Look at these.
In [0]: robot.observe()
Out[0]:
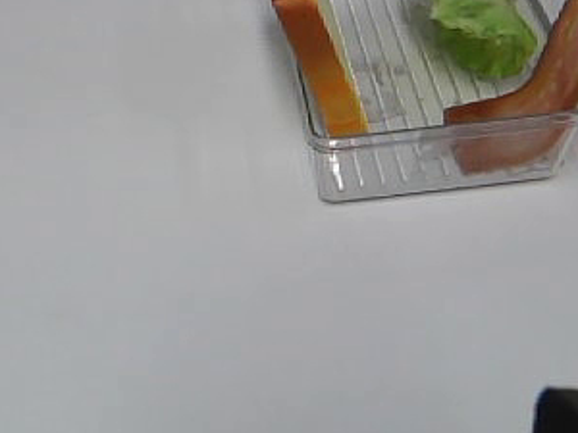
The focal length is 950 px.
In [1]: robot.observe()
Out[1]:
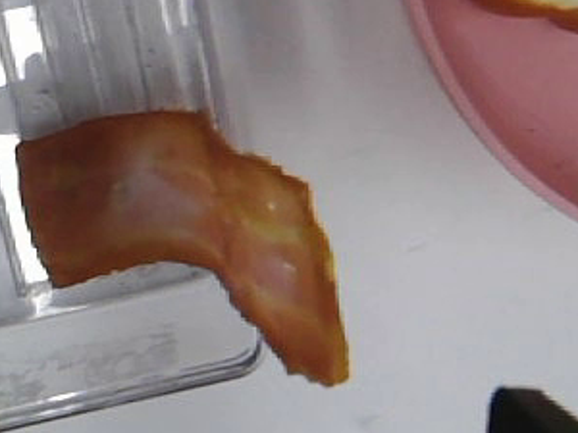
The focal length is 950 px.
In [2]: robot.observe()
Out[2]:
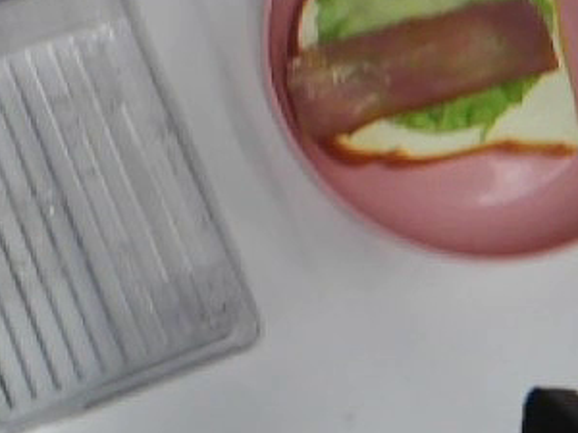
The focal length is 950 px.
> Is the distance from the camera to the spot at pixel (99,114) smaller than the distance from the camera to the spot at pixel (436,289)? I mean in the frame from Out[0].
Nope.
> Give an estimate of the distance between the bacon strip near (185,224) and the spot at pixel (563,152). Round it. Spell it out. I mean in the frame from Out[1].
Ten centimetres.
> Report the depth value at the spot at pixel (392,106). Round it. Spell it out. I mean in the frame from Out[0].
Fifty-three centimetres.
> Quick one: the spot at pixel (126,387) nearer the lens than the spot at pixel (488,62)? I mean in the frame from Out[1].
Yep.
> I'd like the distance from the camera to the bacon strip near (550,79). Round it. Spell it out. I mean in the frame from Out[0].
Forty-eight centimetres.
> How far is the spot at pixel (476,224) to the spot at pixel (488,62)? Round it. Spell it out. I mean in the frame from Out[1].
Five centimetres.
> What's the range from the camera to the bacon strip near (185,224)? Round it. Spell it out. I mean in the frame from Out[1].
Twenty-five centimetres.
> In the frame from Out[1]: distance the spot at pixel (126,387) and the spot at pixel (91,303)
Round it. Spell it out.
Five centimetres.
